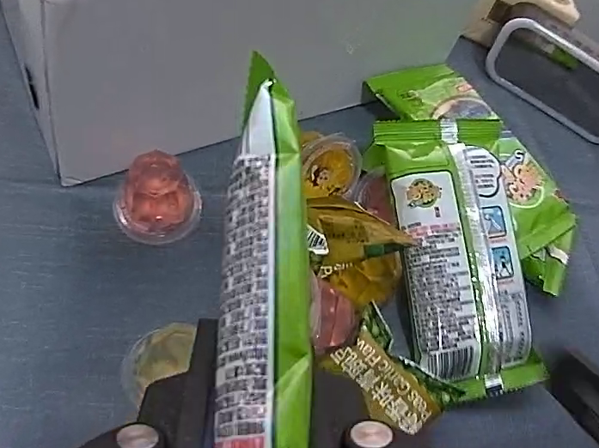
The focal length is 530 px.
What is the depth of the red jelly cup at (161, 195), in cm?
27.7
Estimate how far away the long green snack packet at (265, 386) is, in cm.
8.7
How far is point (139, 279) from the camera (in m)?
0.251
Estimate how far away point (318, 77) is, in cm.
30.9
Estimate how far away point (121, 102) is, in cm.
24.5
